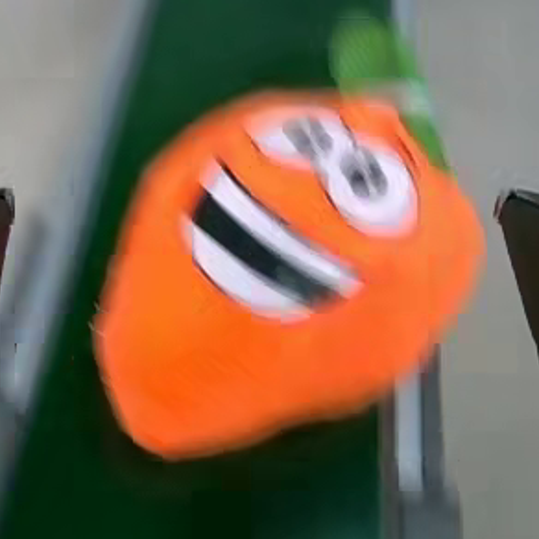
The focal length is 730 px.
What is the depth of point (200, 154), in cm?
14.5
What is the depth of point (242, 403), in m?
0.125
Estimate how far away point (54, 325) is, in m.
0.153
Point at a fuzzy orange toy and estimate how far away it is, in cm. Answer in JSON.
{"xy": [296, 263], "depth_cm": 12.6}
